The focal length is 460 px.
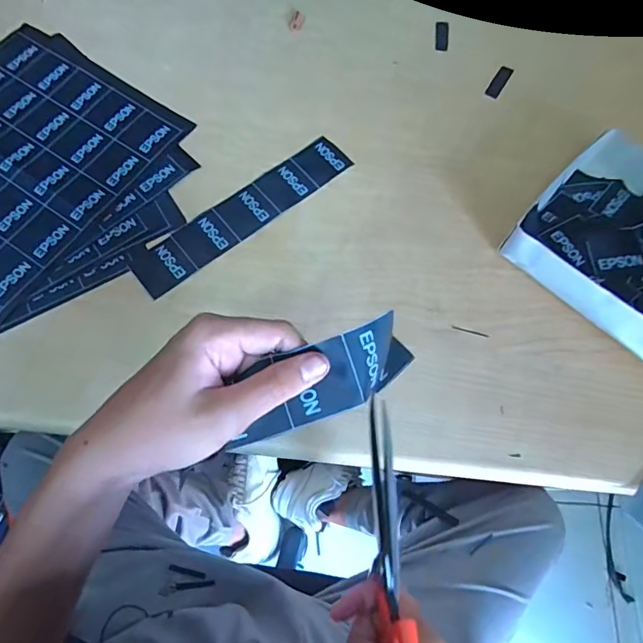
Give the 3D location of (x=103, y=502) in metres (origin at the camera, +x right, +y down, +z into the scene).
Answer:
(-0.114, 0.095, 0.242)

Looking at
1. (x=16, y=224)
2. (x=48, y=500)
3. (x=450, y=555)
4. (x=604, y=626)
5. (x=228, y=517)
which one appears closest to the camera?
(x=48, y=500)

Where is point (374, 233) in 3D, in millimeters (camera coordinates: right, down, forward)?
(42, -70, 367)

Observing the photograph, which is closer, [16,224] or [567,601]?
[16,224]

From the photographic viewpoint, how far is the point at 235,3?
45.4 cm

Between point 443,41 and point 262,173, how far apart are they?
8.93 inches

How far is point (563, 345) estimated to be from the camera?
338mm

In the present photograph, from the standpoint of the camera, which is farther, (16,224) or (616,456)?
(16,224)

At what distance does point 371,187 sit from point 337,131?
0.07 m

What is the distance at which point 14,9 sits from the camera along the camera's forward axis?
1.449 feet

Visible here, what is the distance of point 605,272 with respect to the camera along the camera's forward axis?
0.35 meters

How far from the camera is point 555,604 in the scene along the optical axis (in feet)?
3.12

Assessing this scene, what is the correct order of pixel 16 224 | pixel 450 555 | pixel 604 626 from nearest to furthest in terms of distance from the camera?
1. pixel 16 224
2. pixel 450 555
3. pixel 604 626

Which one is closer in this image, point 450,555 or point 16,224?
point 16,224

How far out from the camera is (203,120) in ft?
1.33

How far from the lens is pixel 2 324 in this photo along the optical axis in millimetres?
339

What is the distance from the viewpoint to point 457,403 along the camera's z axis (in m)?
0.33

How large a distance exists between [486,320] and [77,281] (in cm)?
30.8

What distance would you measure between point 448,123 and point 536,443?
276 millimetres

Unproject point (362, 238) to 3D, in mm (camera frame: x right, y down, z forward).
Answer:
(32, -65, 365)

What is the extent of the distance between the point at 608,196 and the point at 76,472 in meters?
0.42

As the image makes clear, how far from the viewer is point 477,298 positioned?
1.147 ft

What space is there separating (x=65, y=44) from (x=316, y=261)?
32.8 cm
